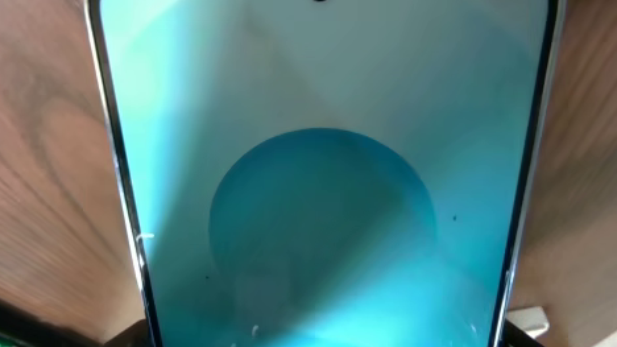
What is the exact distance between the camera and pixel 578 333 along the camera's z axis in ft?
2.343

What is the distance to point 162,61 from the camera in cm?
6.8

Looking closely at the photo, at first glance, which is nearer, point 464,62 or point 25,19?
point 464,62

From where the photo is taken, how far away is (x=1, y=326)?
14.40 inches

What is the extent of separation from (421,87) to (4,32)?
174 mm

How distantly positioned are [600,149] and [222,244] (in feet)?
0.954

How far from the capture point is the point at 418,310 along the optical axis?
8.0 centimetres

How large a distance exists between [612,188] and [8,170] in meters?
0.403

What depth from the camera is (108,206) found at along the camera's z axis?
265 mm

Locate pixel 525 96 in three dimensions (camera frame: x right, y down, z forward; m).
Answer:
(0.034, -0.012, 0.066)

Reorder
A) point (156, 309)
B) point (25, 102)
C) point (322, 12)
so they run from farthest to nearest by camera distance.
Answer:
1. point (25, 102)
2. point (156, 309)
3. point (322, 12)

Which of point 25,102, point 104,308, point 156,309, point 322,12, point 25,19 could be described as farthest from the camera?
point 104,308

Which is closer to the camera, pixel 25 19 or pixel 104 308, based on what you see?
pixel 25 19

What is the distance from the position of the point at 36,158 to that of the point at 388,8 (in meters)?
0.224

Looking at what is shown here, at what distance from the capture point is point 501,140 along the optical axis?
0.226 ft

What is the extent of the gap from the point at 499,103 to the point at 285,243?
0.140ft

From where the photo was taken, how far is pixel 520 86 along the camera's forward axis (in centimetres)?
6.6

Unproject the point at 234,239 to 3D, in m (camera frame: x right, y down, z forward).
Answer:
(-0.013, 0.012, 0.078)

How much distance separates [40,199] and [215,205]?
22.6cm

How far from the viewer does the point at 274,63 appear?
0.067m

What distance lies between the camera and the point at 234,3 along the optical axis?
65 mm

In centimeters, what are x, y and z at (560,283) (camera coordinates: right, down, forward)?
(29.7, 12.8, 48.7)

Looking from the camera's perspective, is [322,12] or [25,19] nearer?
[322,12]
